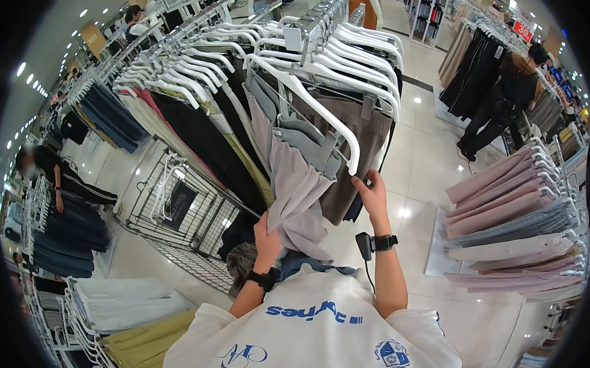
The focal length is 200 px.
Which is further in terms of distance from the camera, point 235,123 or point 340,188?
point 340,188

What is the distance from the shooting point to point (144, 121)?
69.2 centimetres

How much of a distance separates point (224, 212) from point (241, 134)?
2.193 ft

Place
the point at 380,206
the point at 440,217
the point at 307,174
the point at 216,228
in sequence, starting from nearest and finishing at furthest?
the point at 307,174, the point at 380,206, the point at 216,228, the point at 440,217

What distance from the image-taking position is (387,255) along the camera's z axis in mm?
402

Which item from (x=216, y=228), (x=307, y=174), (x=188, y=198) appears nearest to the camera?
(x=307, y=174)

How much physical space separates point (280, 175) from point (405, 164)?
143.5 cm

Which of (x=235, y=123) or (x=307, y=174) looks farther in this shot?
(x=235, y=123)

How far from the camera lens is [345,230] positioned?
1.155 metres

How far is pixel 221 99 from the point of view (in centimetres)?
47.9

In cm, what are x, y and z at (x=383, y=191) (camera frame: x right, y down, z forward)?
(22.0, 1.8, 45.9)

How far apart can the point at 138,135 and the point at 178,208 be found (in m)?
1.413

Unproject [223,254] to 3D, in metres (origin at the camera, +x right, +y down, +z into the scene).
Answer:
(-0.384, 0.379, 0.973)

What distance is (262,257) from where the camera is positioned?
466 mm

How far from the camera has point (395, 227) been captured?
1388 mm

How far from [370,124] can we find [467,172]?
5.989ft

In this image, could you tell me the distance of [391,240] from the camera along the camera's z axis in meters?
0.409

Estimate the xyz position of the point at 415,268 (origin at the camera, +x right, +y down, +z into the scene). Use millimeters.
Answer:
(924, 658, 1229)

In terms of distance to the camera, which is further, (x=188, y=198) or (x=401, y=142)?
(x=401, y=142)

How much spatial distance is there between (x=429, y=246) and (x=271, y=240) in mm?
1413

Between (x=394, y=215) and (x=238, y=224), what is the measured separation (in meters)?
1.157

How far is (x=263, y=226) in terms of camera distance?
1.544 feet

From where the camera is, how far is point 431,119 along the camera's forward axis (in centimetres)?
159.3
